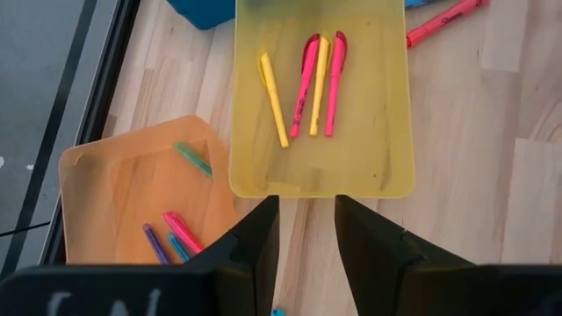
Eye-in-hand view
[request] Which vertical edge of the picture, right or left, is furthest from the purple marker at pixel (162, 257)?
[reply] right
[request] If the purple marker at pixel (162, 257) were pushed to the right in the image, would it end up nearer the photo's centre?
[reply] yes
